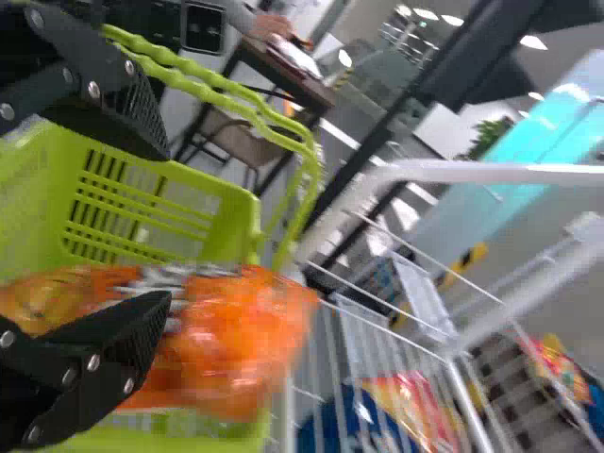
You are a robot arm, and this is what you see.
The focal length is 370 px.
Pixel <562, 172> lies at roughly 32.7 cm from the camera.
Pixel <431, 224> lies at roughly 223.2 cm from the camera.
Pixel <449, 175> lies at roughly 32.4 cm from the camera.
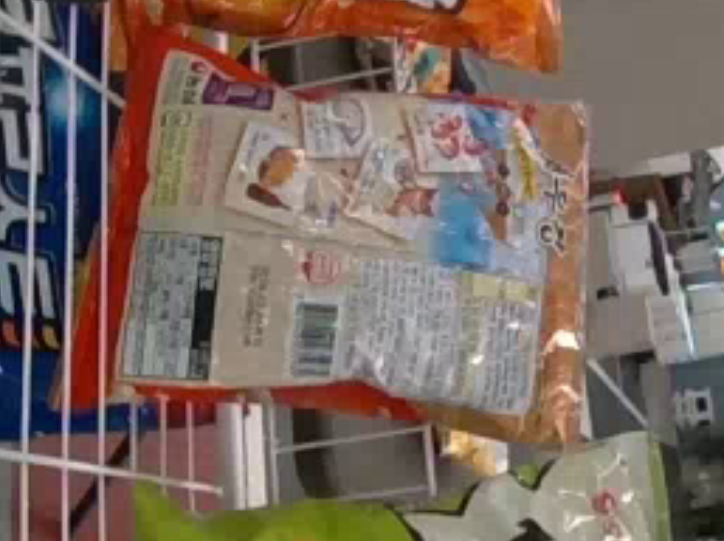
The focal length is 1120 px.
Pixel <423, 226> lies at roughly 48.4 cm from the camera.
Pixel <336, 97> lies at roughly 50.0 cm from the camera.
Pixel <345, 367> lies at roughly 46.6 cm from the camera.
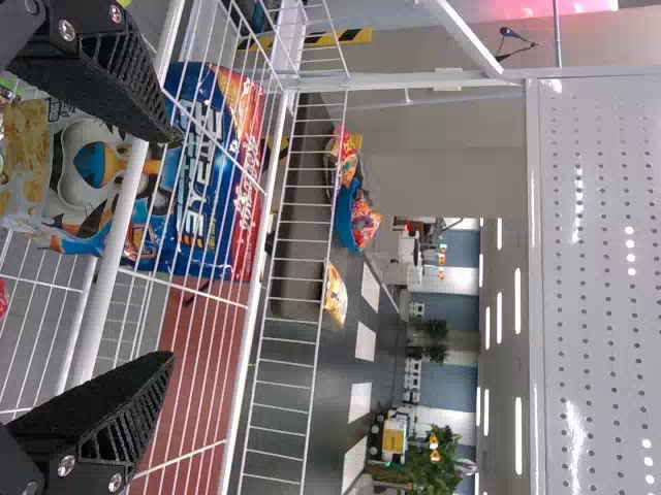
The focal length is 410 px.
Pixel <614, 328> lies at roughly 41.4 cm from the camera.
Pixel <334, 142> lies at roughly 146.9 cm from the camera.
Pixel <533, 147> lies at roughly 49.8 cm from the camera.
